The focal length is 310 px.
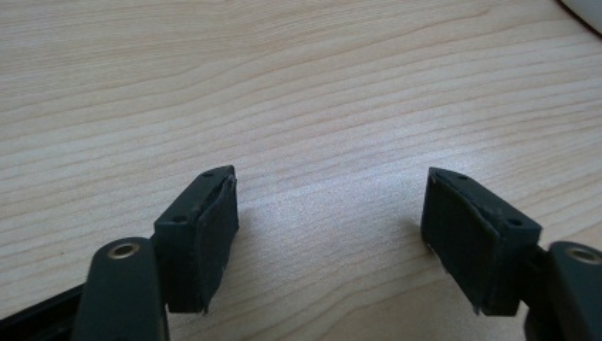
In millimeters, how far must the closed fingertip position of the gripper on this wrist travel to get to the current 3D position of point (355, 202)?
13

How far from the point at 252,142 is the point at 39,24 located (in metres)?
0.135

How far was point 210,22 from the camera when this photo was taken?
0.533ft

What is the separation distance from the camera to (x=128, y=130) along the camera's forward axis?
129 mm

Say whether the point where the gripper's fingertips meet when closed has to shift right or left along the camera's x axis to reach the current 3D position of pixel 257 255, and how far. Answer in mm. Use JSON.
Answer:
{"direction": "left", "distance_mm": 25}

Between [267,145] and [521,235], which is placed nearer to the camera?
[521,235]

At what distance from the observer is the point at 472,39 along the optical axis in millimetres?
164

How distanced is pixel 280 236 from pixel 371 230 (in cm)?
3.4

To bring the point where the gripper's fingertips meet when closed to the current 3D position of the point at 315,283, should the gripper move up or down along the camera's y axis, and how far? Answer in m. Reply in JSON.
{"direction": "down", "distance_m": 0.031}

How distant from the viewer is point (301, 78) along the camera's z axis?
0.146 meters

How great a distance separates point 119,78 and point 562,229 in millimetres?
197

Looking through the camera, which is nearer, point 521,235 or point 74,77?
point 521,235

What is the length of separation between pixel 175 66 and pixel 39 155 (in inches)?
2.66

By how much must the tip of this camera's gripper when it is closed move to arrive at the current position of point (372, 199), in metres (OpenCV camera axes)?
(0.018, 0.004, 0.006)

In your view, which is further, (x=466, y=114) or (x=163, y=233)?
(x=466, y=114)

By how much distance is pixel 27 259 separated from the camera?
10.4 centimetres

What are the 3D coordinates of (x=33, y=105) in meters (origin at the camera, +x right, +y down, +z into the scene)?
(-0.117, -0.028, 0.134)

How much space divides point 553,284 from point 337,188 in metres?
0.073

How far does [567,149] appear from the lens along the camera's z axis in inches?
5.24

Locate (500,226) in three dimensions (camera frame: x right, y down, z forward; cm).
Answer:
(4.3, 1.2, 6.6)

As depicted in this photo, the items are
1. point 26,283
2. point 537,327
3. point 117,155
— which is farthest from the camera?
point 117,155

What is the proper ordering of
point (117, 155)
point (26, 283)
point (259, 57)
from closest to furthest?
point (26, 283) < point (117, 155) < point (259, 57)

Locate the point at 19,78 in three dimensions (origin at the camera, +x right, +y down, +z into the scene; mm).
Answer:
(-130, -42, 141)

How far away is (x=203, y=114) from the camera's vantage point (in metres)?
0.134

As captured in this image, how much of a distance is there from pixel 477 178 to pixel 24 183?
0.178 metres

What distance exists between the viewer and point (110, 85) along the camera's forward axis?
0.140 m

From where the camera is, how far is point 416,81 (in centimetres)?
14.8
